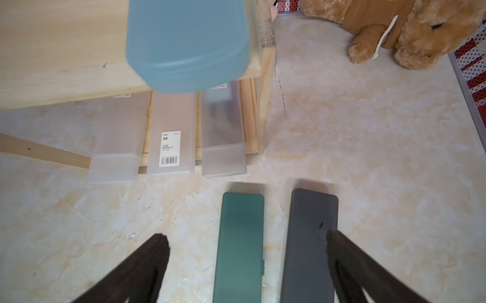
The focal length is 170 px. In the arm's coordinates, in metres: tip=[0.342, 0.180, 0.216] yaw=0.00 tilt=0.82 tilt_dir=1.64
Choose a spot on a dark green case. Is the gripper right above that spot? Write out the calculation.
Dark green case: pixel (238, 273)
Where the gripper would land: (253, 227)
Gap right in the image ~ -0.021 m
Gap up in the image ~ -0.057 m
Image right, in the arm's axes = (cos(yaw), sin(yaw)) = (cos(0.00), sin(0.00)) = (1.000, 0.000)
Image up, in the arm's axes = (-sin(yaw), cos(yaw)) = (0.000, 1.000)
Move = gap right * image right + gap up * image up = -0.021 * (1.000, 0.000) + (-0.057) * (0.000, 1.000) = (-0.021, -0.057) m
New position = tip + move = (0.342, 0.180) + (-0.021, -0.057) = (0.321, 0.123) m
Distance to move = sqrt((-0.021)**2 + (-0.057)**2) = 0.061 m
Lined up (within 0.02 m)? 0.061 >= 0.02, so no
